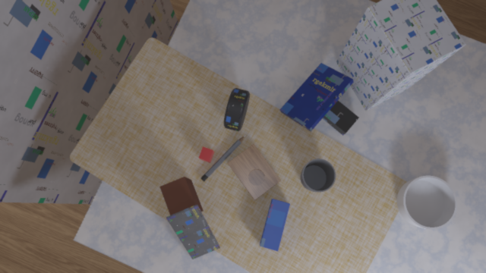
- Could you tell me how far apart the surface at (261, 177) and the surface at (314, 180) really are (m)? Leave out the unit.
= 0.11
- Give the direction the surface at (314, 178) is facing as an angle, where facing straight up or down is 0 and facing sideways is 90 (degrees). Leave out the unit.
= 0
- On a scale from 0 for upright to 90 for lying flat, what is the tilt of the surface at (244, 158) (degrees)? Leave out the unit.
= 90
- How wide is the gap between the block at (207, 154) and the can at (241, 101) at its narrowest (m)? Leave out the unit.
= 0.05
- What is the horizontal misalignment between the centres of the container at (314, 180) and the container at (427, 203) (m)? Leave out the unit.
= 0.22
